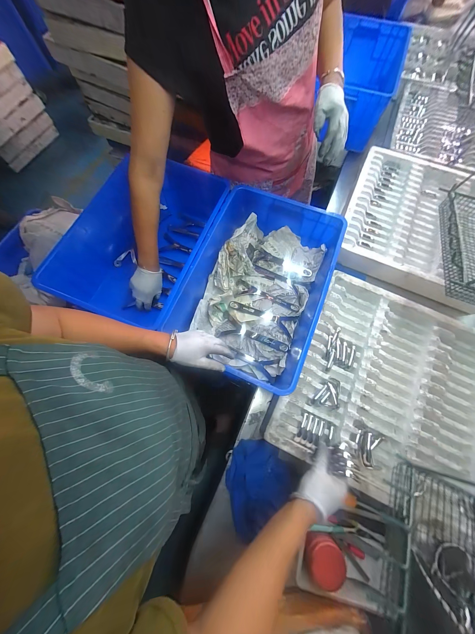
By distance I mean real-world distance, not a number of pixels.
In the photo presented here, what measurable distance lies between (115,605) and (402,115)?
162.7cm

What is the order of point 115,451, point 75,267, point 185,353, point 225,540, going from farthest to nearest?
point 75,267
point 225,540
point 185,353
point 115,451

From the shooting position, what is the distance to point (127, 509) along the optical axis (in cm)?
19.7

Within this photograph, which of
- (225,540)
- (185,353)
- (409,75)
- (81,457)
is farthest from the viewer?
(409,75)

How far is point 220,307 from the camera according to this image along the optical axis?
2.167ft

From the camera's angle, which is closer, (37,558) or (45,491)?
(37,558)

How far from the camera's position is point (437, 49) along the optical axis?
1107 mm

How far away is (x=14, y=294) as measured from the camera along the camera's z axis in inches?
10.35

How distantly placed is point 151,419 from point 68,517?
0.115 m

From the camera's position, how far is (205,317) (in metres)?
0.660

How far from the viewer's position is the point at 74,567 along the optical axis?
0.501 ft

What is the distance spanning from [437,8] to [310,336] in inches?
90.61

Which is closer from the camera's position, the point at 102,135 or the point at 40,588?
the point at 40,588

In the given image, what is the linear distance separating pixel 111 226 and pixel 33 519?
0.770 metres

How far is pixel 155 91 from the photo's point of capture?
420 millimetres

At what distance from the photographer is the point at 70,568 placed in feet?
0.496

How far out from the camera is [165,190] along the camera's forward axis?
762mm

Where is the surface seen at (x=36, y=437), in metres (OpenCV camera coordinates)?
(-0.172, 0.103, 0.182)

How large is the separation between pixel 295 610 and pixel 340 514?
0.210 meters

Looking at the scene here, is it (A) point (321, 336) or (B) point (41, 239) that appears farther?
(B) point (41, 239)

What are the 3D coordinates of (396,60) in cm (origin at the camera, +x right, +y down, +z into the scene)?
(73.0, -118.0, 98.0)

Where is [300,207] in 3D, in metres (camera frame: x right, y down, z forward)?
(0.185, -0.322, 0.628)

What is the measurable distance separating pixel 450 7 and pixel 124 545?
269.6 cm
